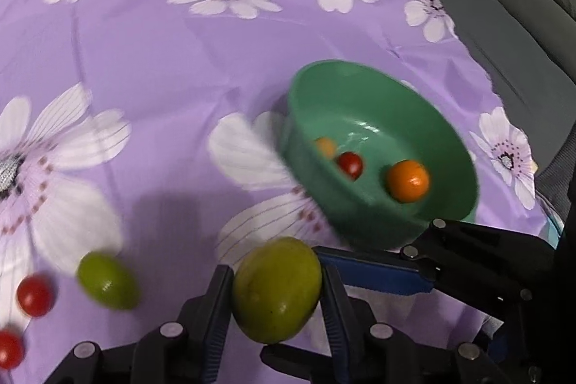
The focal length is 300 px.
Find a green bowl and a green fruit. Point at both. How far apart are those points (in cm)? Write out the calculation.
Green bowl: pixel (375, 117), depth: about 33.8 cm
Green fruit: pixel (278, 281), depth: about 10.0 cm
Gap in the image plane: about 17.2 cm
Depth gap = 33.8 - 10.0 = 23.8 cm
Total distance = sqrt(gap in the image plane^2 + depth gap^2) = sqrt(17.2^2 + 23.8^2) = 29.4 cm
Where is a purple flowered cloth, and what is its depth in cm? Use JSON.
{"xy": [94, 62], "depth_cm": 28.0}
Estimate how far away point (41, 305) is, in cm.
13.6
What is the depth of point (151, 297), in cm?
18.3
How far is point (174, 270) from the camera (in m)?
0.199
